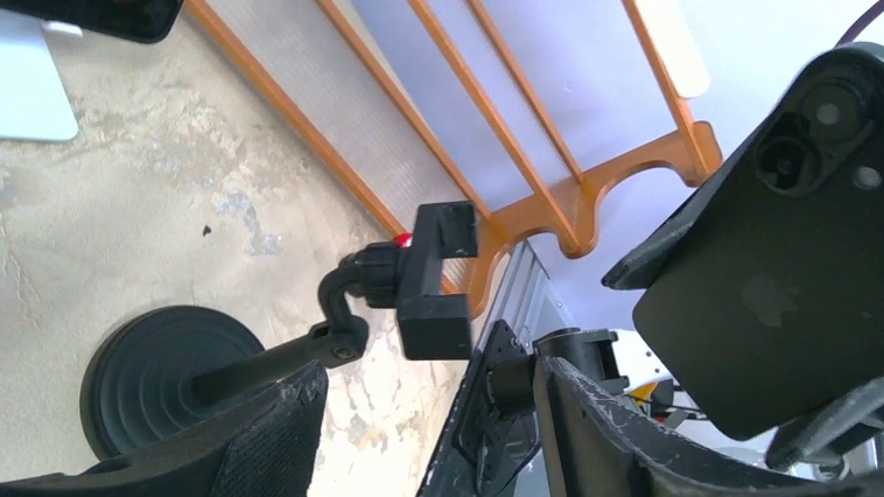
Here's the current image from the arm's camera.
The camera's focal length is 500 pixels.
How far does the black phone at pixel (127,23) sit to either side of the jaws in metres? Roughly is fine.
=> Left 0.19 m.
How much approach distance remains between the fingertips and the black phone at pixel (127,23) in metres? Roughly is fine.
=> Roughly 0.23 m.
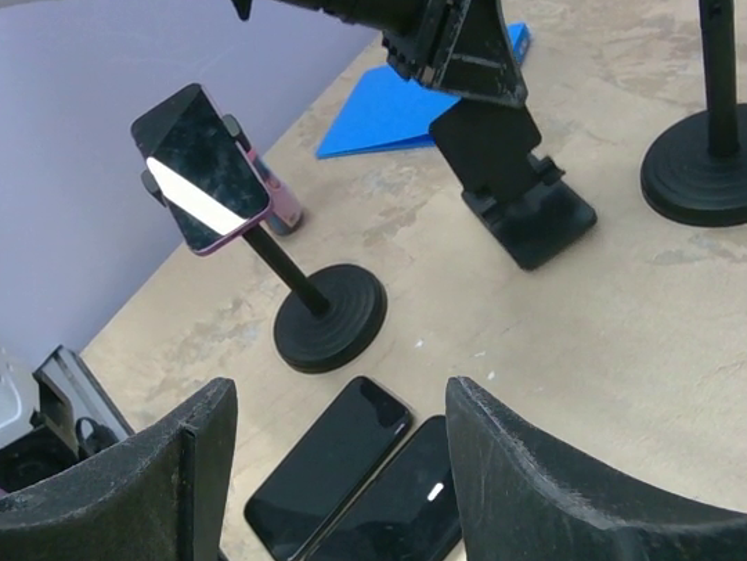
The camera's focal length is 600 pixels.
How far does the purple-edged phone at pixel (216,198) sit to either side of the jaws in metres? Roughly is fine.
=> Left 0.09 m.
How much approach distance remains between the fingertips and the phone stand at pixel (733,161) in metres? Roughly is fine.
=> Roughly 0.27 m.
